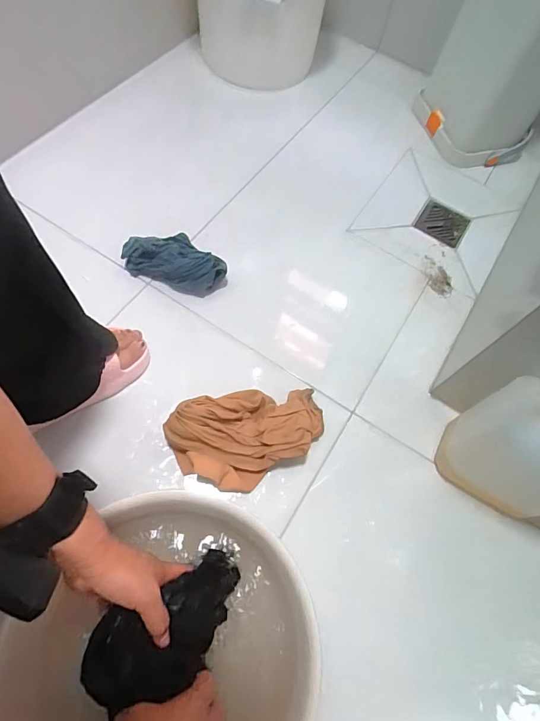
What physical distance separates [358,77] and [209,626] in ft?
3.743

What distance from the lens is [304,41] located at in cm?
93.7

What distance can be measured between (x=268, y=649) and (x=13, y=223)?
494 millimetres

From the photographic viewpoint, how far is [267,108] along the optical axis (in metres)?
0.986

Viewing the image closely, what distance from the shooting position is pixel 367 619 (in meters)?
0.544

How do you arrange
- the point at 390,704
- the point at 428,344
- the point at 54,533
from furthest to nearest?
the point at 428,344
the point at 390,704
the point at 54,533

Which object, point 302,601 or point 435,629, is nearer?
point 302,601

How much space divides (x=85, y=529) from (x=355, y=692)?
0.417 meters

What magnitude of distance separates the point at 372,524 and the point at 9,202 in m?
0.577

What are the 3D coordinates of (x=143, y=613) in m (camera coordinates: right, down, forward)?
(-0.104, 0.209, 0.339)

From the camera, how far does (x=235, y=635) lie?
44.8 cm

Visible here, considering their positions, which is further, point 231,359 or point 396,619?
point 231,359

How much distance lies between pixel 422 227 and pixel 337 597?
693mm

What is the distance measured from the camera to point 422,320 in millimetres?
738

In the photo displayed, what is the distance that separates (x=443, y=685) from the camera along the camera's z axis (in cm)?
50.8

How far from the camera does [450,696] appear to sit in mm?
502

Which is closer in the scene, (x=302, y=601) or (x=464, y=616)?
(x=302, y=601)

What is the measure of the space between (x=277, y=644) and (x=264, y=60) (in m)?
1.196

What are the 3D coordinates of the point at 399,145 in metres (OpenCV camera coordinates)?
(0.293, -0.487, 0.928)

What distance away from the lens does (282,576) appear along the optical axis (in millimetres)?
429

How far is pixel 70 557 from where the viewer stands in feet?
1.066

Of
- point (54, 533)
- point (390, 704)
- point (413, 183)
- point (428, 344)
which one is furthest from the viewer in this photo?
point (413, 183)

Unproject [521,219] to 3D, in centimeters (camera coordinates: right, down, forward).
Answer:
(53.3, -29.9, 87.0)
